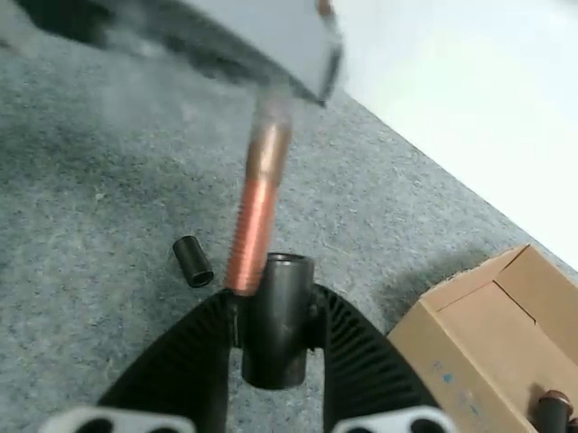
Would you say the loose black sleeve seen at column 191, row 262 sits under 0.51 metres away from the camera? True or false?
true
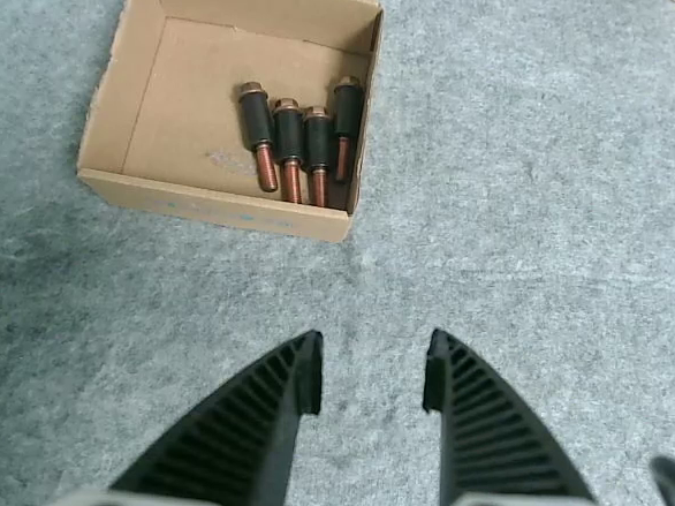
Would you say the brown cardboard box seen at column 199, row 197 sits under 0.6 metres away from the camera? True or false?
true
